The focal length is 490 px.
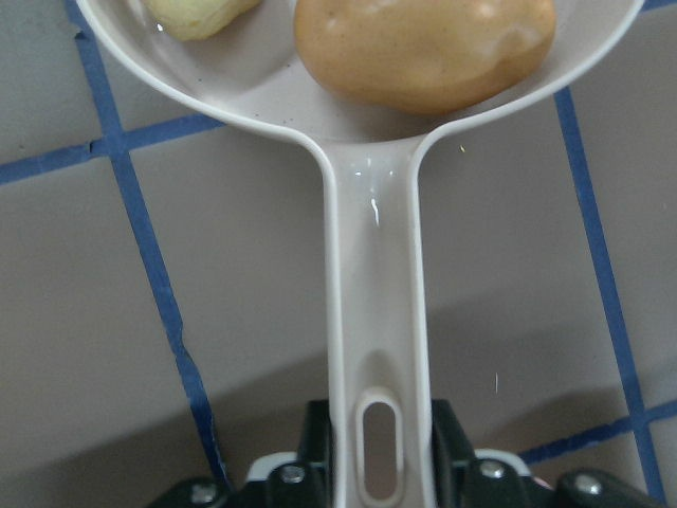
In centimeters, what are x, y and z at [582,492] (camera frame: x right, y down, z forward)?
(5.0, 4.9, 10.2)

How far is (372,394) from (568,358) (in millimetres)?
197

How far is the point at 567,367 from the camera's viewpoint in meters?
0.30

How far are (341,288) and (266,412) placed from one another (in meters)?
0.16

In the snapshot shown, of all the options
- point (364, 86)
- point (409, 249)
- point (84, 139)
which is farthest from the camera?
point (84, 139)

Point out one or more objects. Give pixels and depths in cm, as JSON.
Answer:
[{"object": "ball", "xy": [423, 47], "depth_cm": 19.2}]

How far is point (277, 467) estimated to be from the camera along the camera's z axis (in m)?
0.12

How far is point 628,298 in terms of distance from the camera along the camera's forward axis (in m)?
0.30

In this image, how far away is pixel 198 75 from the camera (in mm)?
217

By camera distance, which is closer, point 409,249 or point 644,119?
point 409,249

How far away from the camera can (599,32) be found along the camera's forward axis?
0.18m

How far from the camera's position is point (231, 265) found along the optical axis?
0.901 feet

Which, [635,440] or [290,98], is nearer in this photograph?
[290,98]

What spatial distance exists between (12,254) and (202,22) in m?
0.16

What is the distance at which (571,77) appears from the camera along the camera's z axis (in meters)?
0.17

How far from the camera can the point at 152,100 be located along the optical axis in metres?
0.26

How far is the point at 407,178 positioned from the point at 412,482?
87mm

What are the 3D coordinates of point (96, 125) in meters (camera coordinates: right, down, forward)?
(-0.129, -0.068, 0.260)
